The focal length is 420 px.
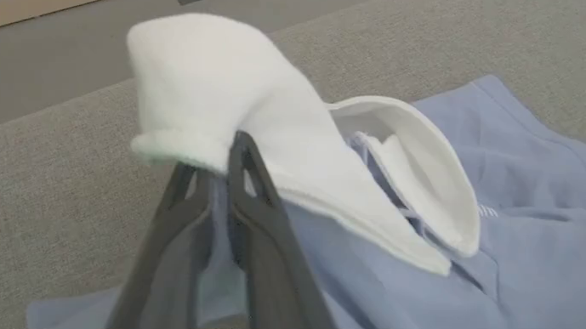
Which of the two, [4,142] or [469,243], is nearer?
[469,243]

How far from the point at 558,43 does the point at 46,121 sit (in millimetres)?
459

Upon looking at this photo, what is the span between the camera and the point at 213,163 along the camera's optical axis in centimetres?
9.3

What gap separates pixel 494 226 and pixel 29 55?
74.1 cm

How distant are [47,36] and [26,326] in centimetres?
65.0

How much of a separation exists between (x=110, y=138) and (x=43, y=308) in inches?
4.49

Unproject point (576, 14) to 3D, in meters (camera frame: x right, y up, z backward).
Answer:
(0.286, 0.155, -0.464)

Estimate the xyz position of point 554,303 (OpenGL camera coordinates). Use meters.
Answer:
(0.127, -0.068, -0.240)

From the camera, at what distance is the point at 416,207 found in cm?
22.2

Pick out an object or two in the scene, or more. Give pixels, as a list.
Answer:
- white collar [213,80]

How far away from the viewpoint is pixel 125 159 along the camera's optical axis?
10.49 inches

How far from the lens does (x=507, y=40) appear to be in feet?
1.358

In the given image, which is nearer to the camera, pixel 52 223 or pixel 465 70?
pixel 52 223

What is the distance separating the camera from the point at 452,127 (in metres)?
0.327

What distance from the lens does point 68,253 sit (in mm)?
230

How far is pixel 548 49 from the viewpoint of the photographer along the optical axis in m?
0.420

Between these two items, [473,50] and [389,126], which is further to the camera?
[473,50]

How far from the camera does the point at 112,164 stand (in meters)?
0.262
